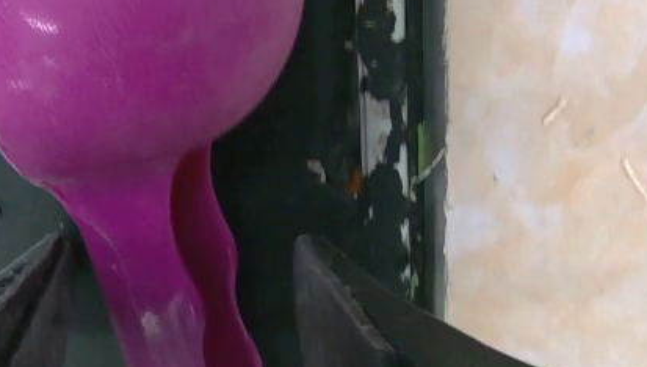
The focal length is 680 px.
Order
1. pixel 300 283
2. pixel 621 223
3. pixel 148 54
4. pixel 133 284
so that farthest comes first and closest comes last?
pixel 621 223 > pixel 300 283 > pixel 133 284 > pixel 148 54

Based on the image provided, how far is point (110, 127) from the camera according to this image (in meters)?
0.098

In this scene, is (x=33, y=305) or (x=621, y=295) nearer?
(x=33, y=305)

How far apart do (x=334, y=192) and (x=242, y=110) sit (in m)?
0.052

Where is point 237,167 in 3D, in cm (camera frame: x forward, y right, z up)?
(15.1, -2.0, 0.4)

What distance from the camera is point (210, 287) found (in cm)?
13.4

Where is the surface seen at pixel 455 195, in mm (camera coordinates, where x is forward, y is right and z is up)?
(163, 29, -3)

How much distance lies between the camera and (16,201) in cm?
14.2

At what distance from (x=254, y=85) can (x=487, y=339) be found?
101 millimetres

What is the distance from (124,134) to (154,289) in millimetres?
35

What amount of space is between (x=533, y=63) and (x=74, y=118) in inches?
4.06

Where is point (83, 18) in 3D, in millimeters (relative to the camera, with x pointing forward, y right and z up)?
(90, -33, 23)

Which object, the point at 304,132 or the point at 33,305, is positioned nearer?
the point at 33,305

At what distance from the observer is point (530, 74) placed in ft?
0.515

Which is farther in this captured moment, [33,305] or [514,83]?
[514,83]

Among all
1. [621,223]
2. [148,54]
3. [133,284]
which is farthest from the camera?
[621,223]

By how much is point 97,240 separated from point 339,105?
2.44 inches

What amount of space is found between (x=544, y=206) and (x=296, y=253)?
0.059 m

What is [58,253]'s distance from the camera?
128 millimetres

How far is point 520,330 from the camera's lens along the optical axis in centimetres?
17.7

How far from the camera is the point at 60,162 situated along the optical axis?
10.0 cm

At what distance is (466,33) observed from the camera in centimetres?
15.2

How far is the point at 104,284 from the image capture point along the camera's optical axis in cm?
12.3
